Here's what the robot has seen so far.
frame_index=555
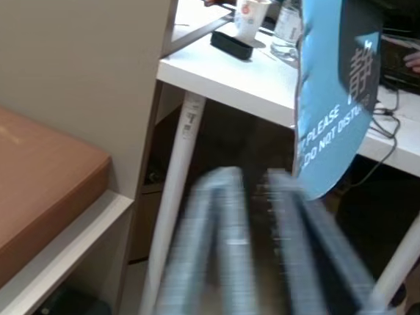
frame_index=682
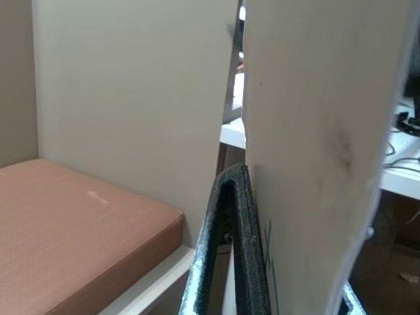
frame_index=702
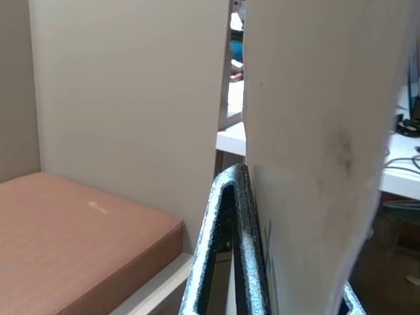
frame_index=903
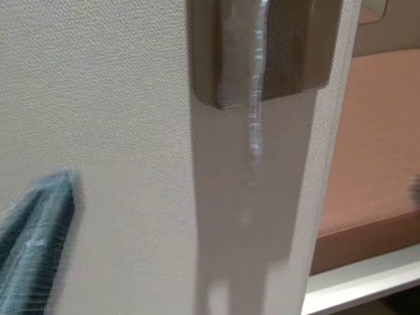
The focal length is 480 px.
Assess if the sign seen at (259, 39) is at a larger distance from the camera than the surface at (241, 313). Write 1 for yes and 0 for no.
0
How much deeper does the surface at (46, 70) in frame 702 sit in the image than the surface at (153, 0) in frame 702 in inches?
7.1 inches.
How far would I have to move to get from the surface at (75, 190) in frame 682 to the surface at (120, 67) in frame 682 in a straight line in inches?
11.0 inches.
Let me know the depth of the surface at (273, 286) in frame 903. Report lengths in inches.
16.1 inches.
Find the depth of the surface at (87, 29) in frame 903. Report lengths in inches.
9.0 inches.
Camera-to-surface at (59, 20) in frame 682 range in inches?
41.6 inches.
